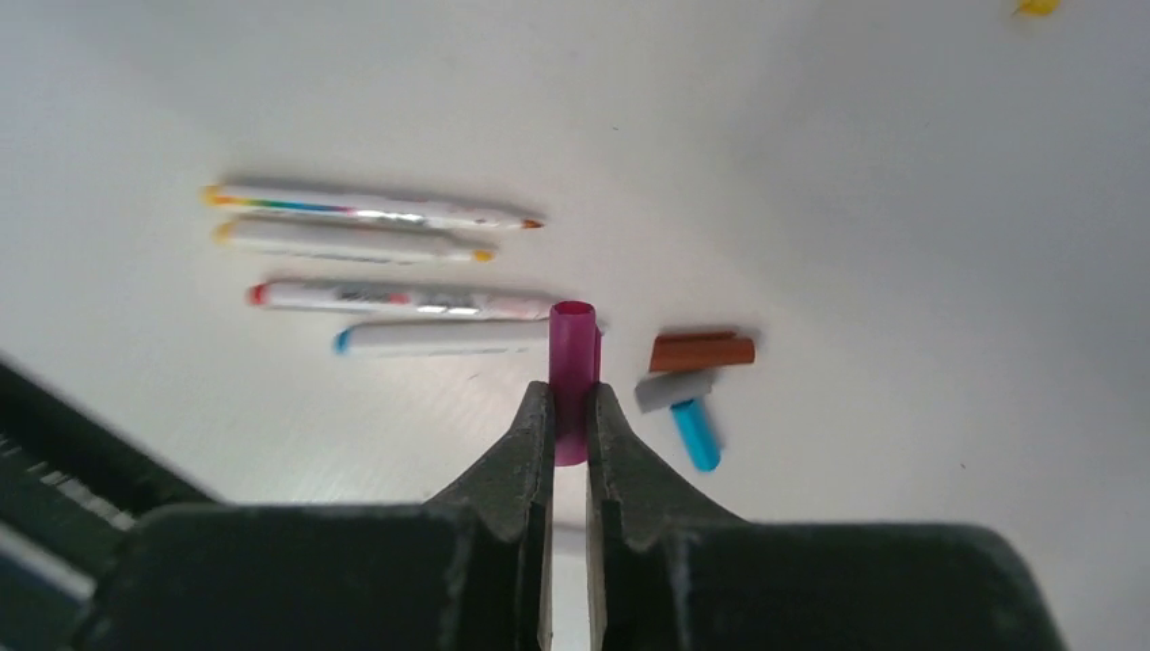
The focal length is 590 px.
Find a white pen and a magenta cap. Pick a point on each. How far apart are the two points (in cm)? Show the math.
White pen: at (246, 200), depth ≈ 23.0 cm
Magenta cap: at (572, 373), depth ≈ 13.6 cm
Gap across the image ≈ 14.4 cm
Depth gap = 23.0 - 13.6 = 9.4 cm
Straight-line distance = sqrt(gap across the image^2 + depth gap^2) = sqrt(14.4^2 + 9.4^2) = 17.2 cm
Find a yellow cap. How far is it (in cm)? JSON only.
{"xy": [221, 236], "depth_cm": 24.0}
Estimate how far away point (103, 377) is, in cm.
26.6
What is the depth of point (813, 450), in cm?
24.8
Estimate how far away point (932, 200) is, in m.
0.22
